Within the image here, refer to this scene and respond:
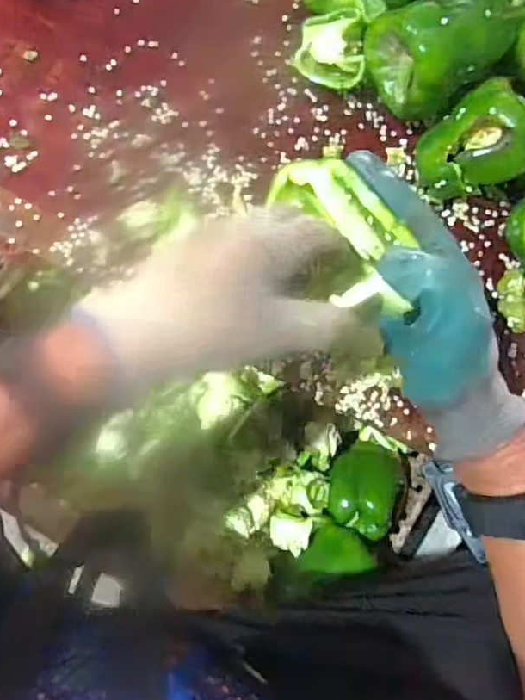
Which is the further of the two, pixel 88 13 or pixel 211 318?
pixel 88 13

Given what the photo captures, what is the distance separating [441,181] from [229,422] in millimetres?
281

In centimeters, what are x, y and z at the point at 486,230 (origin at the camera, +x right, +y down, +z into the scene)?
(17.5, -9.5, 45.6)

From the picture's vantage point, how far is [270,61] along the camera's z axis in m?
0.421

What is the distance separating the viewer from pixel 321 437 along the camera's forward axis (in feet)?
1.875

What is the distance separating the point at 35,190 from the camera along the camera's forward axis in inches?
15.18

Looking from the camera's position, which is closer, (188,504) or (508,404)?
(508,404)

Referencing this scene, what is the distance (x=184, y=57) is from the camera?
40.9 centimetres

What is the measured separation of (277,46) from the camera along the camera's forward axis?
1.385 feet

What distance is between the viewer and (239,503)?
1.767 ft

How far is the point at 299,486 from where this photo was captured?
0.568 metres

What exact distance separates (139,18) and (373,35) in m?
0.177

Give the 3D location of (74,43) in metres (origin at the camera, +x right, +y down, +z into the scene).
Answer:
(-0.140, -0.229, 0.391)

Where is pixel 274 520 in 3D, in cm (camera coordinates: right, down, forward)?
(0.9, 16.1, 54.9)

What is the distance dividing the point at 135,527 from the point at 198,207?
0.271m

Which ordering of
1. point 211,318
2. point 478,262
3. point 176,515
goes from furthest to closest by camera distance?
point 176,515
point 478,262
point 211,318

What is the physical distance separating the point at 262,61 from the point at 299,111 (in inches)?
1.87

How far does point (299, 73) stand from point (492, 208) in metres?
0.184

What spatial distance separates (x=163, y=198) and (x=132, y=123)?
0.062 metres

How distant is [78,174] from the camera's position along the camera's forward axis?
392 millimetres

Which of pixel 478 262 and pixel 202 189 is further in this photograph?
pixel 478 262

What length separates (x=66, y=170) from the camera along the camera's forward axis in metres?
0.390

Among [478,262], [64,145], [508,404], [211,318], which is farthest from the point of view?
[478,262]
